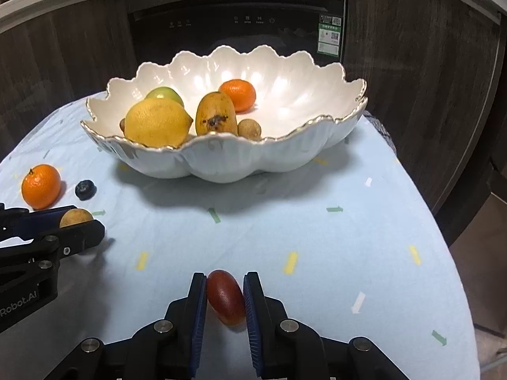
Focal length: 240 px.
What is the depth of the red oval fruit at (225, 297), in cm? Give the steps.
Real size ≈ 2.9 cm
Edges: (212, 271), (238, 323)
Size in pixels = √((238 - 212)² + (323 - 271)²) = 58 px
Depth = focal length · real size / size in pixels = 240 · 2.9 / 58 = 12.0 cm
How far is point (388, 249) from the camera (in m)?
0.14
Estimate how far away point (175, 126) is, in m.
0.20
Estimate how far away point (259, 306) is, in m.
0.09
